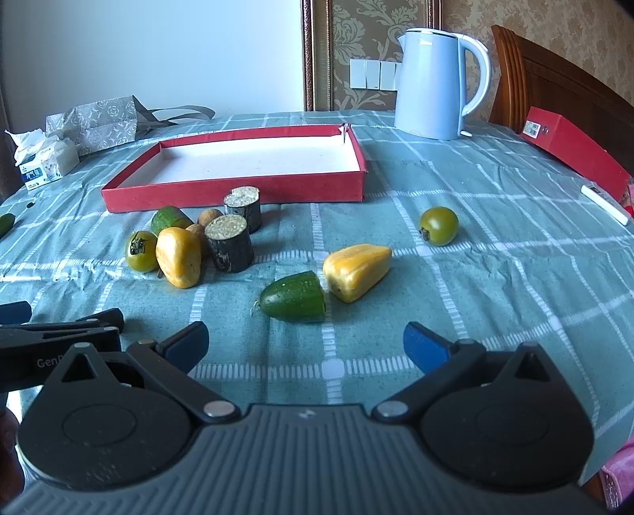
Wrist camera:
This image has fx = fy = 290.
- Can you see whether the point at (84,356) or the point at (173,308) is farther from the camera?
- It's the point at (173,308).
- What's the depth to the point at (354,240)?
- 257 mm.
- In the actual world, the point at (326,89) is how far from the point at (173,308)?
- It comes to 744 mm.
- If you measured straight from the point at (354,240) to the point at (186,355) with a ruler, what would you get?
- Approximately 186 mm.
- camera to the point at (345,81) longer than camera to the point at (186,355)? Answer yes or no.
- Yes
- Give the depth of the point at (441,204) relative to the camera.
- I'd estimate 302 mm.
